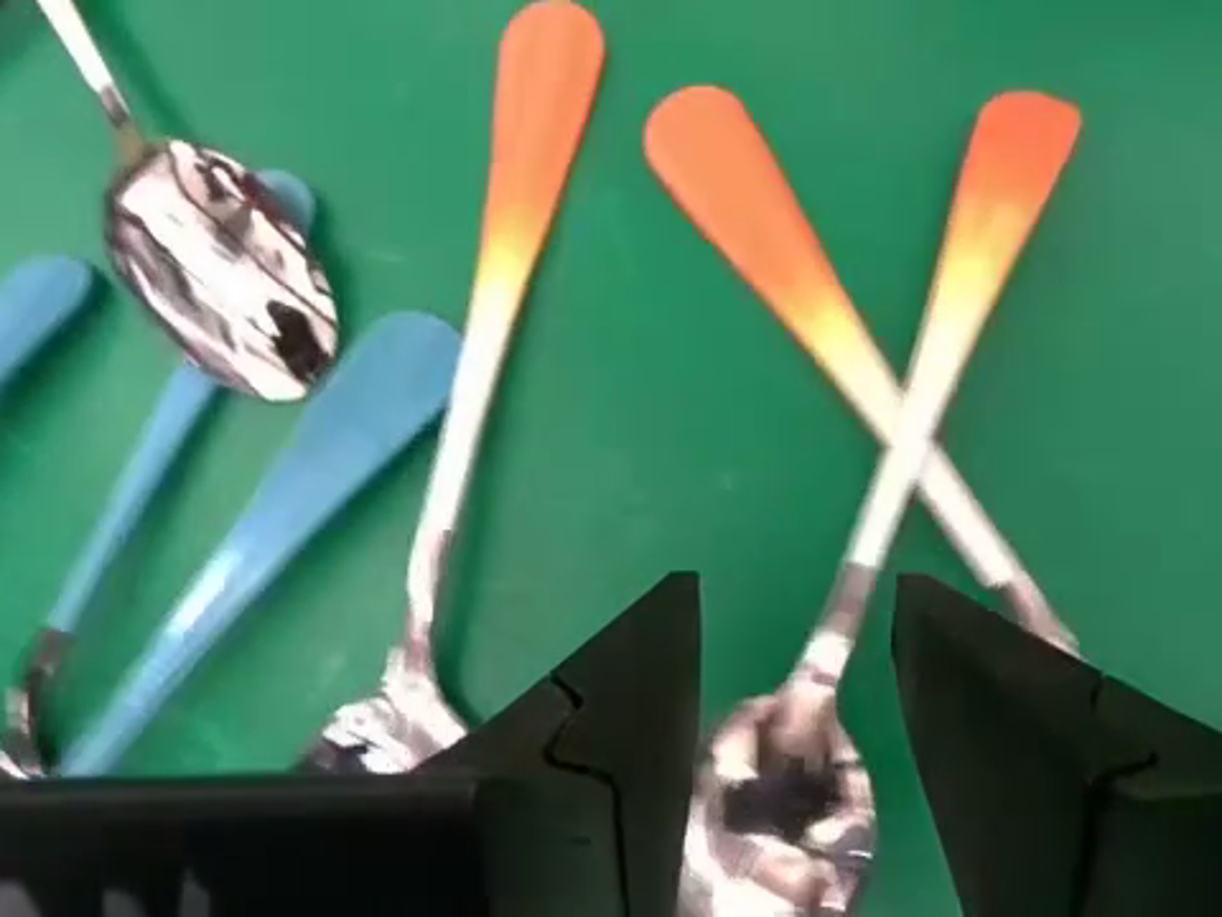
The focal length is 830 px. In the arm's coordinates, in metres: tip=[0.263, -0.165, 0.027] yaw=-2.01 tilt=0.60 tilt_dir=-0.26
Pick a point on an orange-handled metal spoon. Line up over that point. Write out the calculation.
Orange-handled metal spoon: at (892, 513)
Spot straight below the gripper: (804, 621)
Offset right in the image ≈ 0.016 m
Offset up in the image ≈ 0.018 m
Image right, in the arm's axes = (cos(yaw), sin(yaw)) = (cos(-2.01), sin(-2.01)) = (-0.425, -0.905)
Image up, in the arm's axes = (-sin(yaw), cos(yaw)) = (0.905, -0.425)
Move = offset right × image right + offset up × image up = 0.016 × (-0.425, -0.905) + 0.018 × (0.905, -0.425) = (0.009, -0.022) m
New position = tip + move = (0.263, -0.165) + (0.009, -0.022) = (0.272, -0.187) m
Distance to move = √(0.009² + (-0.022)²) = 0.024 m
Lined up before moving (within 0.02 m)? 0.024 ≥ 0.02, so no
